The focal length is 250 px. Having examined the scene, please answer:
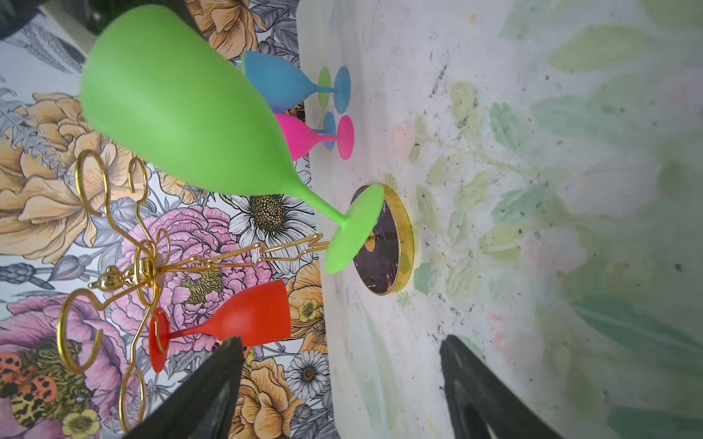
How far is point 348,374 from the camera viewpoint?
0.568 metres

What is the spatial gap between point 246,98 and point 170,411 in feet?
0.460

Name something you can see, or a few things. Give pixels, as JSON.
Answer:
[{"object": "green glass", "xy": [182, 113]}, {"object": "red wine glass", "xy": [247, 315]}, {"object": "gold wire rack", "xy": [148, 266]}]

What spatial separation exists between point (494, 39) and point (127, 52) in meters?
0.243

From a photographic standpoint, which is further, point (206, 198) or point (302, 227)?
point (302, 227)

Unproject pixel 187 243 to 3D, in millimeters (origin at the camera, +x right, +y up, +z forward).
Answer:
(-380, -74, 607)

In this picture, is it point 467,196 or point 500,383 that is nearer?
point 500,383

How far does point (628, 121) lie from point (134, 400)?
2.882 ft

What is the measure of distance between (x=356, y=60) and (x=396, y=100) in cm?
13.6

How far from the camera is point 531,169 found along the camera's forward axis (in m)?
0.179

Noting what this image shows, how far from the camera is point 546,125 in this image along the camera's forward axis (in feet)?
0.550

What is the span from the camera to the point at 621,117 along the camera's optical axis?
0.135 metres

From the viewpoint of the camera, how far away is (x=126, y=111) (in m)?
0.127

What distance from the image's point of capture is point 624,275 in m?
0.140

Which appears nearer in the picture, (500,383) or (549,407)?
(500,383)

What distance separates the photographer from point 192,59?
0.133 m

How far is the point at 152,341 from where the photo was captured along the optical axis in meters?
0.297

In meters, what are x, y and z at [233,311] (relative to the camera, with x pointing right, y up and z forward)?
(-0.151, -0.130, 0.343)
